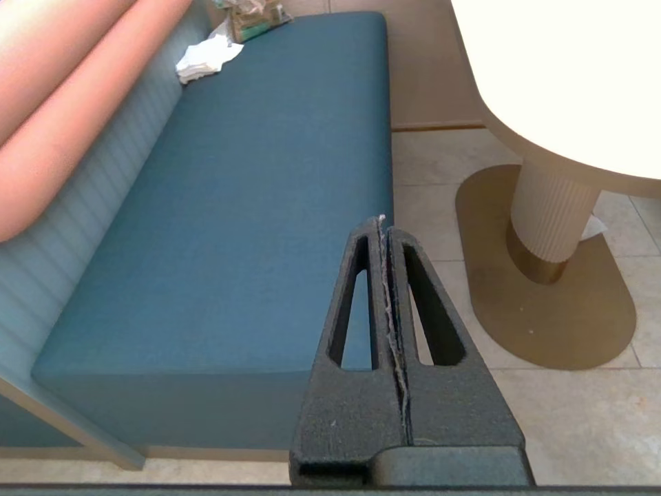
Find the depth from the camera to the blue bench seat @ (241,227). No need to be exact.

718 mm

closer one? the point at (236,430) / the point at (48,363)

The point at (48,363)

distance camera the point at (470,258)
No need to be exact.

1230 mm

